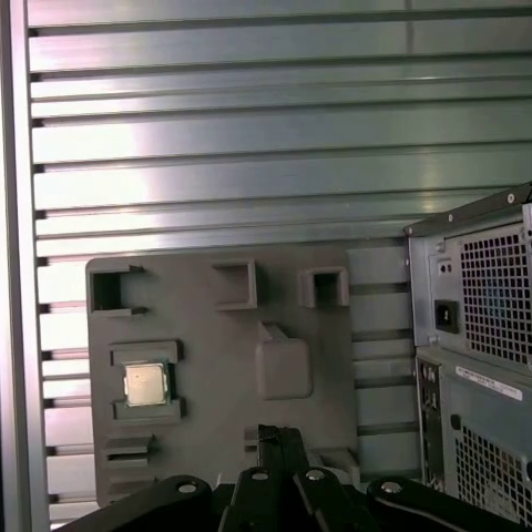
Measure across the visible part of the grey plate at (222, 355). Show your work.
True size ≈ 21.9 cm
Edges: (91, 382), (353, 364)
Apparent size = sqrt((353 - 91)^2 + (382 - 364)^2) = 263 px
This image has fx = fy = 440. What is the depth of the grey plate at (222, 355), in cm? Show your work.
Depth = focal length * true size / apparent size = 440 * 21.9 / 263 = 36.6 cm
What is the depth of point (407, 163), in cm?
38.1
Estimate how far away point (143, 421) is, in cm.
35.1
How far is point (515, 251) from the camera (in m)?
0.248
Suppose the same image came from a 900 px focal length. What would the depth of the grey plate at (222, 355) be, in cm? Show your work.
Depth = focal length * true size / apparent size = 900 * 21.9 / 263 = 74.9 cm
